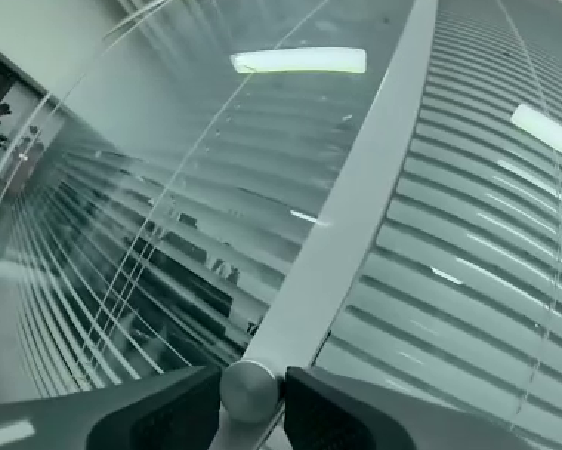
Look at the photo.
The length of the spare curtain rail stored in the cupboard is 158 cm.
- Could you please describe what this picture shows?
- A gripper's two dark fingers are at a round metal knob on a pale frame, with glass panes and horizontal slatted blinds on either side and bright light reflections on the glass.
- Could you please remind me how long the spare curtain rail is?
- It is 158 cm.
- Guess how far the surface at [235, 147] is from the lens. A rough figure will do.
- approx. 20 centimetres
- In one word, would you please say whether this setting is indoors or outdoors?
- Indoors
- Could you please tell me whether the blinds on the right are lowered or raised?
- The blinds on the right are lowered.
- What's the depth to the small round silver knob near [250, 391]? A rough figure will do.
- approx. 9 centimetres
